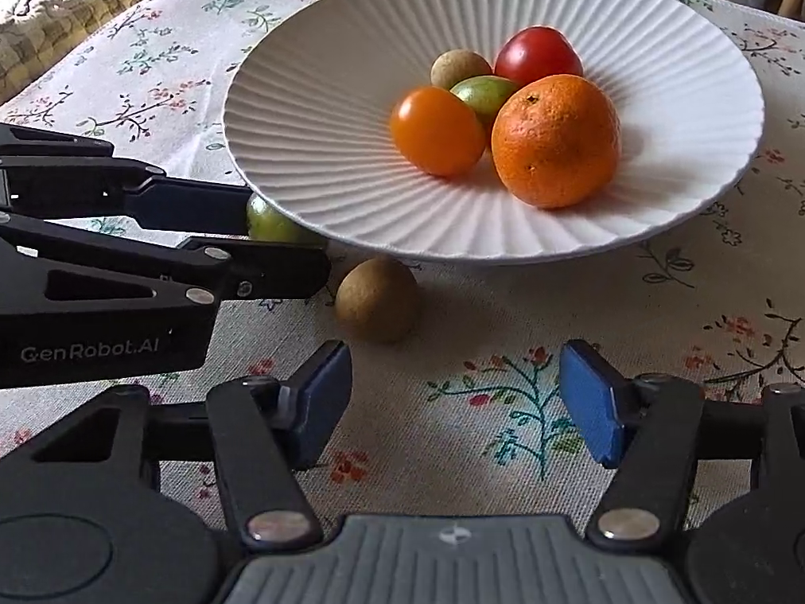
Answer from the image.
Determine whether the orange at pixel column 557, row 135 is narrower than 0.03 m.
no
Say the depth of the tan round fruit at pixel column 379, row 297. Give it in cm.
roughly 17.0 cm
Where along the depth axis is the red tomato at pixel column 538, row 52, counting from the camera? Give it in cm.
roughly 23.0 cm
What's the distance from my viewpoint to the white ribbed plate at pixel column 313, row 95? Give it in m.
roughly 0.237 m
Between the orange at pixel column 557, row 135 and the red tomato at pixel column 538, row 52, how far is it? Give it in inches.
roughly 3.1 in
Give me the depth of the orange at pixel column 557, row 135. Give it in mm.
roughly 165 mm
